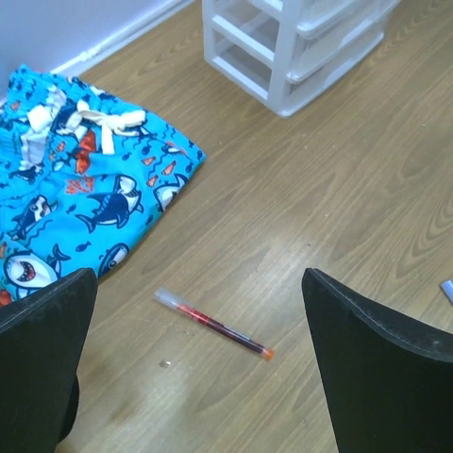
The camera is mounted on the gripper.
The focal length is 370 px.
Sideways, where's the white organiser at (283, 65) compared to the fingertips in mm? Positive means right.
=> 91
how far ahead of the gripper tips is the white organiser at (283, 65) along its axis
Use mm.
=> 357
